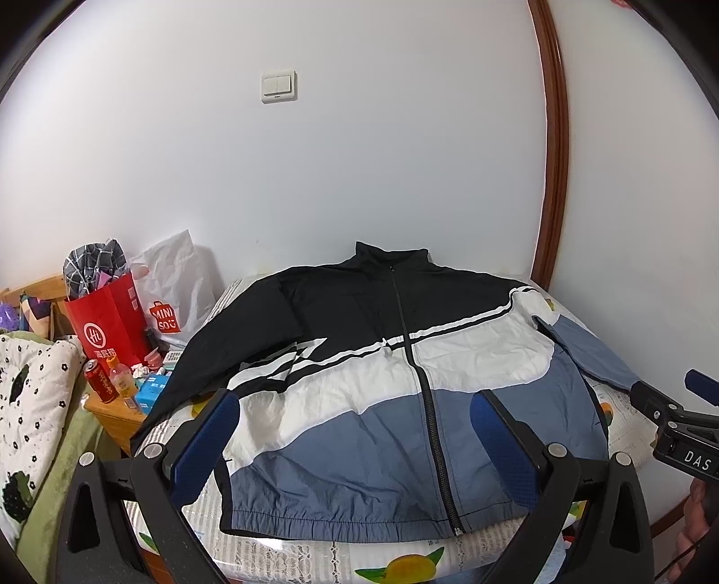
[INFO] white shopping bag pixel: (175, 283)
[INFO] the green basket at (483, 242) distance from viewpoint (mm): no green basket visible
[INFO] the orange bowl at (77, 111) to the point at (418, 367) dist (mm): not visible
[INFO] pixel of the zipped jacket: (382, 395)
